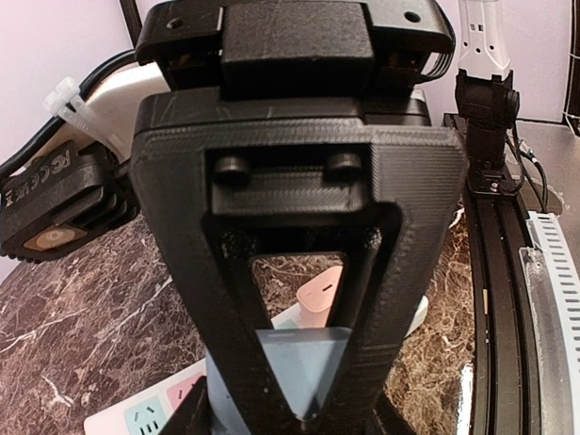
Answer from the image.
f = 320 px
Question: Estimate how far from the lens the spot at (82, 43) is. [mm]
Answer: 564 mm

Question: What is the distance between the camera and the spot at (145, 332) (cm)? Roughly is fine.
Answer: 30 cm

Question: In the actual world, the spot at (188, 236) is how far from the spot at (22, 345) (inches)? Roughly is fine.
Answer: 17 in

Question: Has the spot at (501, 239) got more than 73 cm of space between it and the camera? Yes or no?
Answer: No

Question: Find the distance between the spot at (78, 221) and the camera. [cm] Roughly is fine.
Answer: 10 cm

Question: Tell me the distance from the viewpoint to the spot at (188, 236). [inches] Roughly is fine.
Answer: 2 in

